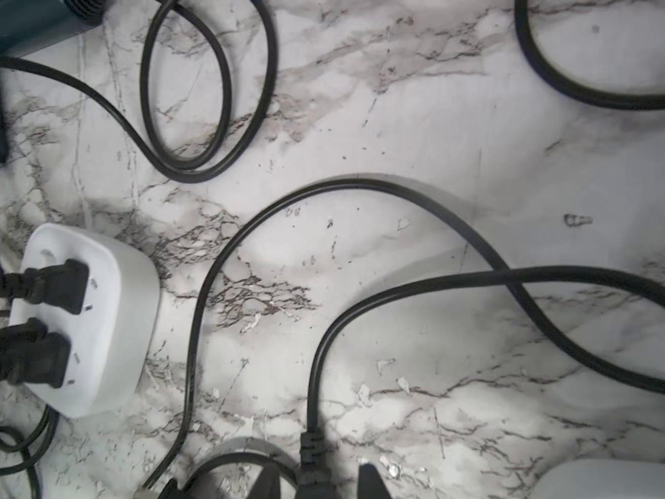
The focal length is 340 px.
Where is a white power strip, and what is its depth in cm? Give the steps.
Position in the image: (108, 332)
Endpoints: (60, 412), (101, 235)
Size in pixels = √((101 - 60)² + (412 - 235)²) = 182 px
True size ≈ 10.1 cm
Depth = focal length · true size / size in pixels = 340 · 10.1 / 182 = 18.9 cm
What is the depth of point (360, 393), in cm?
16.2
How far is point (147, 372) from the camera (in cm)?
21.6
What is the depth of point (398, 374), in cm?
15.5
